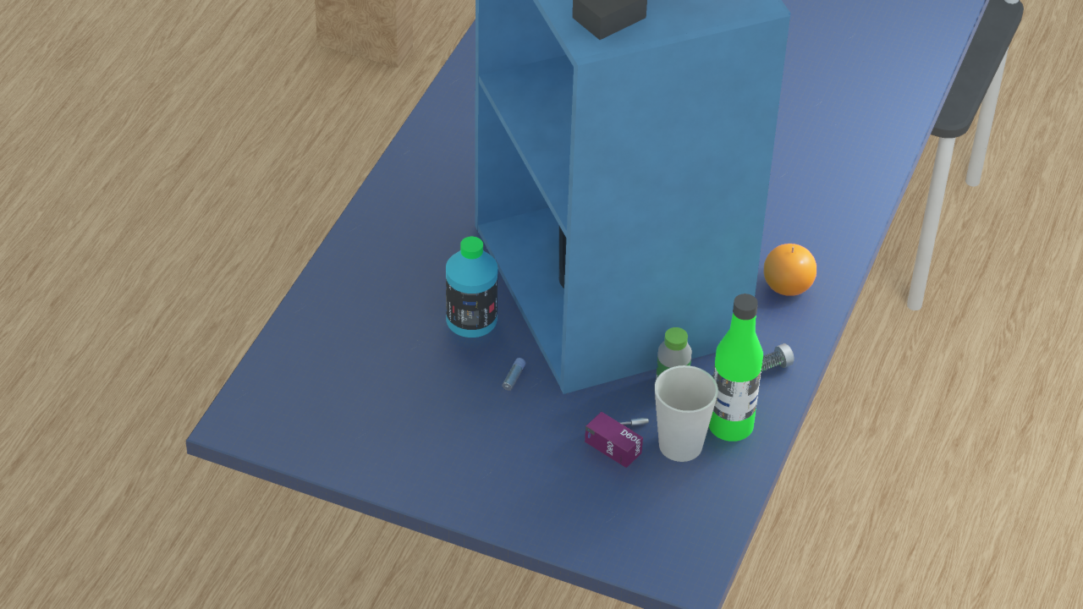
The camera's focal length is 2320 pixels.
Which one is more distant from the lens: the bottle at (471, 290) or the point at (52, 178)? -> the point at (52, 178)
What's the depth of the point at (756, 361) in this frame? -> about 9.7 ft
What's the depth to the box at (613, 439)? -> about 9.9 ft
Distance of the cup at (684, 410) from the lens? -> about 9.6 ft
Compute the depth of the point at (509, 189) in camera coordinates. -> about 10.8 ft
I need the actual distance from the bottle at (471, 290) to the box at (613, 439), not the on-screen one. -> about 0.9 ft
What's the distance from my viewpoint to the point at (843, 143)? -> about 11.4 ft
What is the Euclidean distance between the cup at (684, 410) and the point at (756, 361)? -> about 0.4 ft
